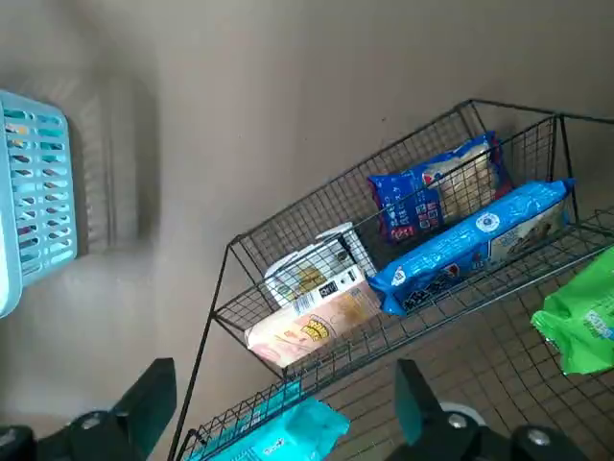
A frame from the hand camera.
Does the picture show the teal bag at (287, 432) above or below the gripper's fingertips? In the picture, the teal bag at (287, 432) is below the gripper's fingertips.
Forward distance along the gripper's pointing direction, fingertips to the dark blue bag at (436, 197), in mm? Looks like 367 millimetres.
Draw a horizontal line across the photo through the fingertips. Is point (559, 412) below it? Yes.
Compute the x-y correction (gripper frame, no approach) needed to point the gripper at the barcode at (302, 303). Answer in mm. In the gripper's frame, pointing the fingers straight at the barcode at (302, 303) calls for a shift of 1 millimetre to the right and 55 millimetres down.
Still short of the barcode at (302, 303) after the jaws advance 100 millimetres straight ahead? yes
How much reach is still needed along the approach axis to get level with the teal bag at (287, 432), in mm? 71 millimetres from the fingertips.
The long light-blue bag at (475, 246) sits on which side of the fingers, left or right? Right, that's it.
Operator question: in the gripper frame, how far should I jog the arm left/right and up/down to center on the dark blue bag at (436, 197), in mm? The gripper should go 184 millimetres to the right and 61 millimetres up.
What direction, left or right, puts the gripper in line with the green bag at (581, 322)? My answer: right.
